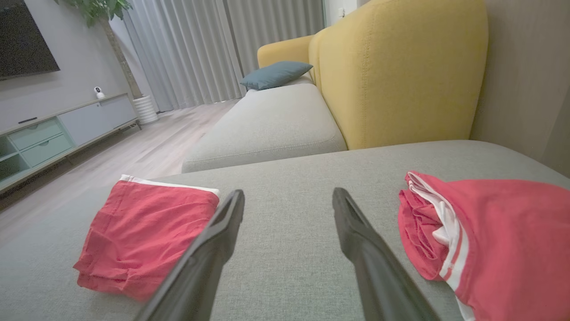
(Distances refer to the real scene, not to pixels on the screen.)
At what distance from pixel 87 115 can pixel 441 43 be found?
2.98m

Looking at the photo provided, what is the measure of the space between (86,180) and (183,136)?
909 mm

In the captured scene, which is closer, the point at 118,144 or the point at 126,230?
the point at 126,230

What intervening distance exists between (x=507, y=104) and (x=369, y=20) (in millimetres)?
361

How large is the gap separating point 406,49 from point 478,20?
0.16 m

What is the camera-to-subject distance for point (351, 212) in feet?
0.30

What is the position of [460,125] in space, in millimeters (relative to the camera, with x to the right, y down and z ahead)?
(452, -137, 555)

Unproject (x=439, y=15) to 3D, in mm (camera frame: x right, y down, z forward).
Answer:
(324, -342, 441)

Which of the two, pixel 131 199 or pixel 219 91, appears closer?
pixel 131 199

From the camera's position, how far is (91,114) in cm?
224.2

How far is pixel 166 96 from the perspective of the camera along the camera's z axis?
3799mm

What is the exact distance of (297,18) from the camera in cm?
315.0

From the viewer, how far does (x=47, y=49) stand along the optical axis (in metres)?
2.06

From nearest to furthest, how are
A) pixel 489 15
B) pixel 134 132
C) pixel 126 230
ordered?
pixel 126 230 → pixel 489 15 → pixel 134 132

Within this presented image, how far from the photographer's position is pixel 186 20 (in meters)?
3.20

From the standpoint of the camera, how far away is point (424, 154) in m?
0.42

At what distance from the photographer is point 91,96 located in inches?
102.12

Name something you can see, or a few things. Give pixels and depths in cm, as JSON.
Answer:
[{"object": "garment", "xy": [142, 232], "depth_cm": 28.1}]
